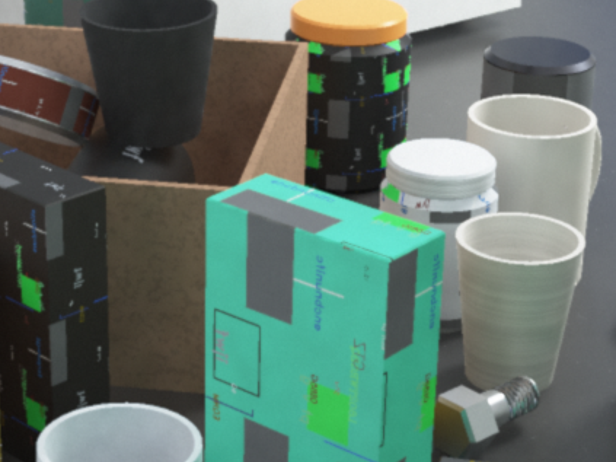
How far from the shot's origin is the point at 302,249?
68.1 centimetres

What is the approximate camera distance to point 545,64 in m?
1.160

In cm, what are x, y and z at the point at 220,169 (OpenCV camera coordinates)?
(-5.8, -4.1, 119.4)

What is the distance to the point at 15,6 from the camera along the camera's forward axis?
1.402 metres

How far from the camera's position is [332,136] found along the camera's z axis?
3.987 feet

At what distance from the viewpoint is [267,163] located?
3.274 feet

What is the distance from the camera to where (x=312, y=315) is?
0.688m

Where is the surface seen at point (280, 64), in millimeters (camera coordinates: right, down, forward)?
(-18, -108, 1160)

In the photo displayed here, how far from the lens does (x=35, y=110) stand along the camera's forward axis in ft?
3.513

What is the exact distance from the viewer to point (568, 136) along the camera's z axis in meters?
1.058

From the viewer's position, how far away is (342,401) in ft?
2.268

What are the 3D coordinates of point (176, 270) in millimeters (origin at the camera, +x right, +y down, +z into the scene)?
(-69, 21, 943)
